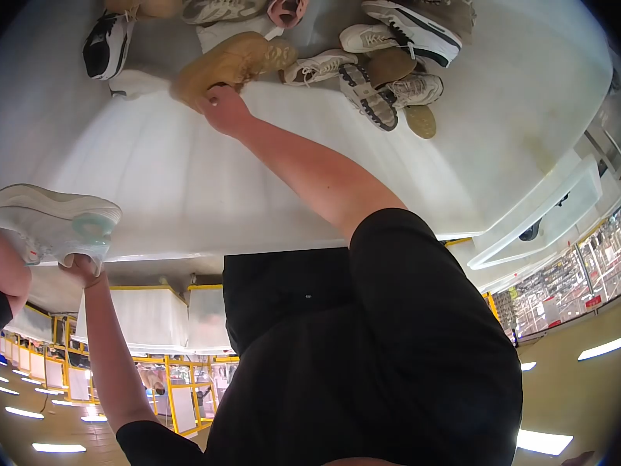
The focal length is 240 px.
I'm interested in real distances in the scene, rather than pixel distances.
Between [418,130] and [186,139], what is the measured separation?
74.8 cm

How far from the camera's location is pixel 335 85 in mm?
758

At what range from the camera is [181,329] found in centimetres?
226.0

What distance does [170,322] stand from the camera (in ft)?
6.359

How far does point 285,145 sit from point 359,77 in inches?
19.32

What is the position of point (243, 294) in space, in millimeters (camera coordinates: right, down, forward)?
(-148, 137, 503)

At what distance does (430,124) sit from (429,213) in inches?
15.58

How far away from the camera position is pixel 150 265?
2.161 m

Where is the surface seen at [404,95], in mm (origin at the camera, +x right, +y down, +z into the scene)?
(308, -454, 643)

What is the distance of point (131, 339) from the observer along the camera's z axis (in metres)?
1.815

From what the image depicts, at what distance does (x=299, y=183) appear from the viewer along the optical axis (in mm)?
340

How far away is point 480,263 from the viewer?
36.19 inches

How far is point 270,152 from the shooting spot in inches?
13.69

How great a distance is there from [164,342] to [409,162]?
237.5 centimetres

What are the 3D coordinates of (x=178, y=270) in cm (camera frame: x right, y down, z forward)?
(-141.8, 39.6, 225.7)

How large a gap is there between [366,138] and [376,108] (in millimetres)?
115

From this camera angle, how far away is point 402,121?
75.7cm
